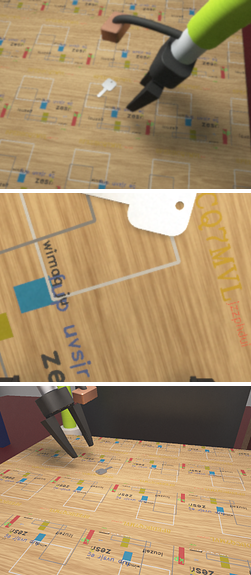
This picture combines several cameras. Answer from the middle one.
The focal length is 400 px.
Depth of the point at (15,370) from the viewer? 19.3 cm.
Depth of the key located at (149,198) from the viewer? 17.8 cm.
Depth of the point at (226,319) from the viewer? 18.1 cm.
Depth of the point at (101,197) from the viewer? 18.1 cm.
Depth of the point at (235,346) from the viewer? 18.1 cm.
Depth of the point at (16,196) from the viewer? 18.7 cm.
